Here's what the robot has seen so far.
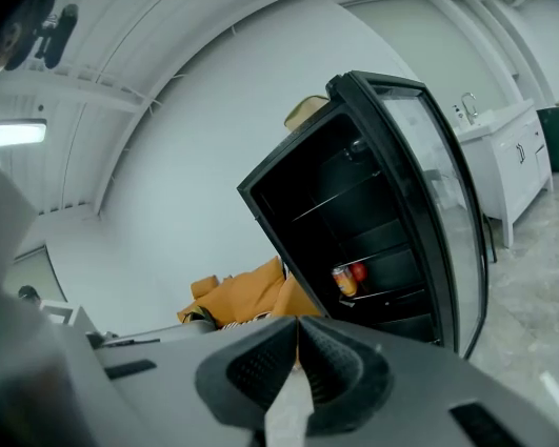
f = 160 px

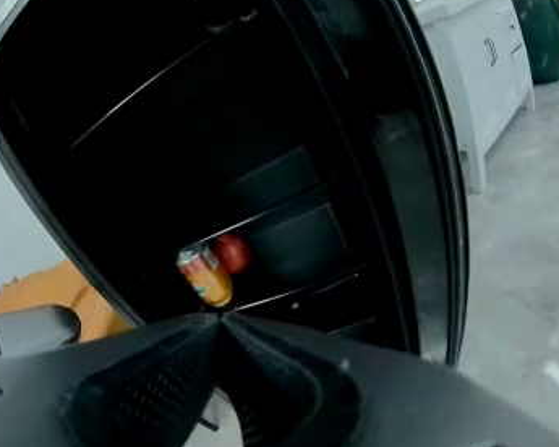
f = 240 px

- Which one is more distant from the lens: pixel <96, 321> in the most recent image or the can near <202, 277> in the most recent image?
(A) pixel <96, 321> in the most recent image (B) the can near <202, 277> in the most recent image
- A
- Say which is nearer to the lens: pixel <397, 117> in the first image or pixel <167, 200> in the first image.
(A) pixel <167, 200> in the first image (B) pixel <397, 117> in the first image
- B
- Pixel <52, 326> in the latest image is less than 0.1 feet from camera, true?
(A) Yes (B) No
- B
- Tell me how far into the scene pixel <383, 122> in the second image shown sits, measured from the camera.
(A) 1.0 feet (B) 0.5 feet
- B
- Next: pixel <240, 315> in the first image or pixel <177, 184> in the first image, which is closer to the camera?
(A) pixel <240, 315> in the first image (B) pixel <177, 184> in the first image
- A
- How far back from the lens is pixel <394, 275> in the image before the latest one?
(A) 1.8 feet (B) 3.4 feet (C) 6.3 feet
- A
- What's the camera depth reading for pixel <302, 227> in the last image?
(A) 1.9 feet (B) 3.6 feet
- A
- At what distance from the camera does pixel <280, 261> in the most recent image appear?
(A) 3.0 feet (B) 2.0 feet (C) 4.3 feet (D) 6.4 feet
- B
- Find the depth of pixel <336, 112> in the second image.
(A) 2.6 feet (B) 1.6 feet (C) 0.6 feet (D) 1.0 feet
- C
